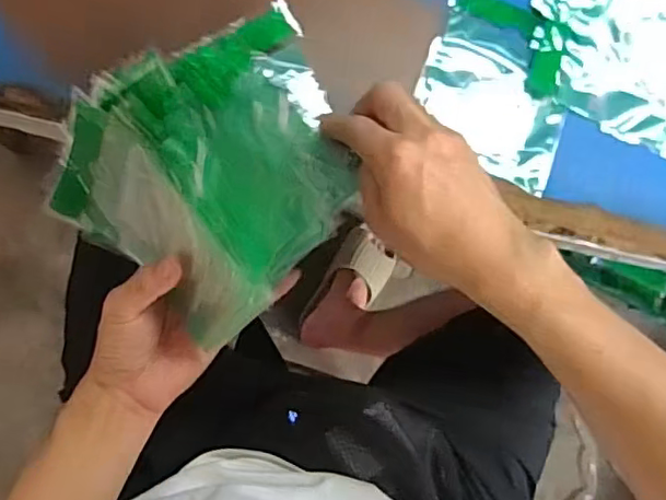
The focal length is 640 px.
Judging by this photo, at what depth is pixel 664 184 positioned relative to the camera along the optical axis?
48.9 centimetres

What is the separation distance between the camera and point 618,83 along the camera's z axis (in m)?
0.483

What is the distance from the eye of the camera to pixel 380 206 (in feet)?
1.267

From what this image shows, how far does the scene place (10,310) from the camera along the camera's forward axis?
3.576 feet

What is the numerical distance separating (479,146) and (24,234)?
0.866m

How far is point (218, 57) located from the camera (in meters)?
0.415

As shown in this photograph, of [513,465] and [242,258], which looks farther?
[513,465]

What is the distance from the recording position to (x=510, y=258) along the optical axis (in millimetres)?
363

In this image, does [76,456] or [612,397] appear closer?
[612,397]

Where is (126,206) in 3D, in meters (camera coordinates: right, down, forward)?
(-0.135, -0.029, 0.417)

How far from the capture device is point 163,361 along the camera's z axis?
17.14 inches

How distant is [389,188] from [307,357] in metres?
0.798

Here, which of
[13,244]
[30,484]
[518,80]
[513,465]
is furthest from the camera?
[13,244]

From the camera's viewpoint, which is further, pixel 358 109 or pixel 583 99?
pixel 583 99

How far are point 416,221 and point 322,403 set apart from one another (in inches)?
12.26

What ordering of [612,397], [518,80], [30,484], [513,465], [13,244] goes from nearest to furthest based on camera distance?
[612,397]
[30,484]
[518,80]
[513,465]
[13,244]

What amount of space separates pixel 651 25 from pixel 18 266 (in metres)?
0.987

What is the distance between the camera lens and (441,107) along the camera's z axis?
1.505 feet

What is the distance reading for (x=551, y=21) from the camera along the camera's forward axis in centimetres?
47.7

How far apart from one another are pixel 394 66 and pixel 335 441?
0.990ft

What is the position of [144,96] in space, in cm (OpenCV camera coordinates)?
(-10.9, -8.9, 36.8)

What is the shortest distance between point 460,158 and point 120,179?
0.699ft

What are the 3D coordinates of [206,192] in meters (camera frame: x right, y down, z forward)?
(-0.074, -0.034, 0.374)
